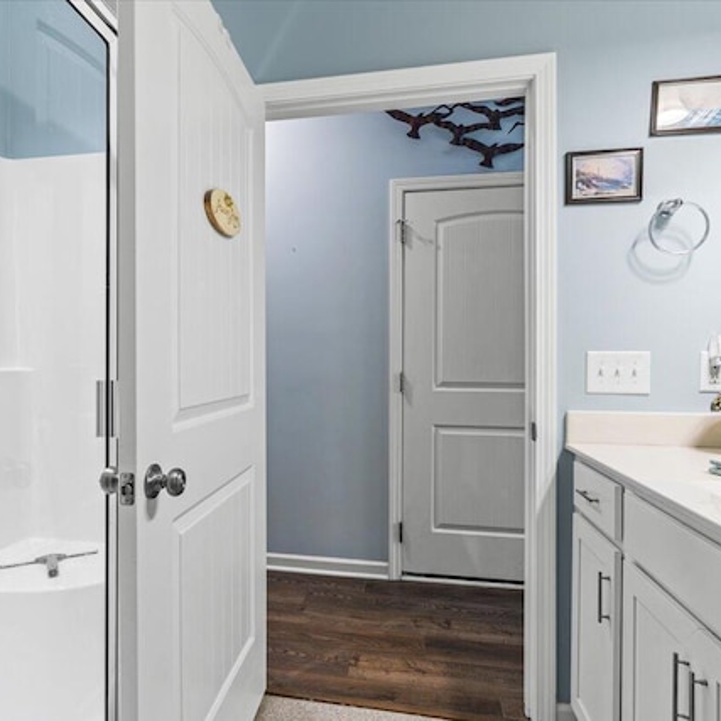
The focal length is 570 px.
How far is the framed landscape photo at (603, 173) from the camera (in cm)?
165.4
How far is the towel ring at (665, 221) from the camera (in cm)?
162.9
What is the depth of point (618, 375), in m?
1.67
